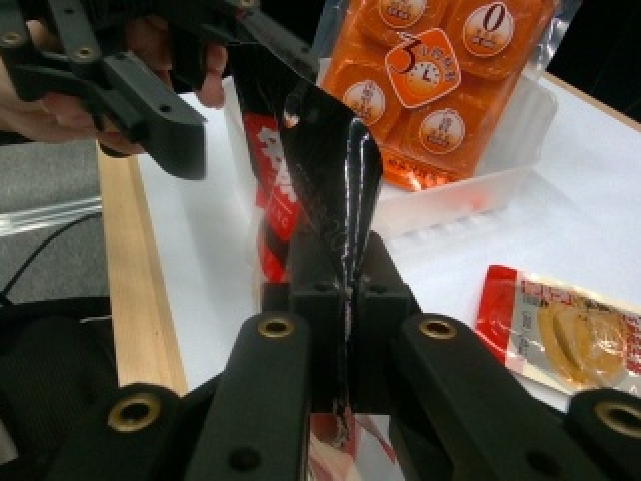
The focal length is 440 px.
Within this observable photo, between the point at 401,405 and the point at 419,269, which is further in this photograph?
the point at 419,269

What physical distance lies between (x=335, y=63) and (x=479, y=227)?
7.12 inches

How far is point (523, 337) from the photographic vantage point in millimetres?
276

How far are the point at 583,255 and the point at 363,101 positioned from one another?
0.210m

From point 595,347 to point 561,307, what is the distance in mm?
31

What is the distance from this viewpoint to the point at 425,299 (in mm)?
311

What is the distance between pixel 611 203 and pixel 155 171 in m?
0.411

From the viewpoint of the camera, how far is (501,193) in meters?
0.359

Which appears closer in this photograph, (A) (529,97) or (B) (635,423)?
(B) (635,423)

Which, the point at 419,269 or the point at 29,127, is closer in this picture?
the point at 29,127

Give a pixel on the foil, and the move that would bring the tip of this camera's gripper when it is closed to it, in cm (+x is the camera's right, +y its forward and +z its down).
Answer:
(319,191), offset (-0.1, -0.9, -1.8)

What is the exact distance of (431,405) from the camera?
6.3 centimetres

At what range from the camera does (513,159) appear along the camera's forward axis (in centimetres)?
36.9

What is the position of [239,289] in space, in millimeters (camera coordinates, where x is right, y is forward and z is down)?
(-59, 309, 35)

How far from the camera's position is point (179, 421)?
2.15 inches

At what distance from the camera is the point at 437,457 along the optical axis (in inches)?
2.59

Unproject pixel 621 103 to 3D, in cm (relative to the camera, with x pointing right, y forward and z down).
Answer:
(91.1, 138.6, -41.8)

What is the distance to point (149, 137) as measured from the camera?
0.404 ft
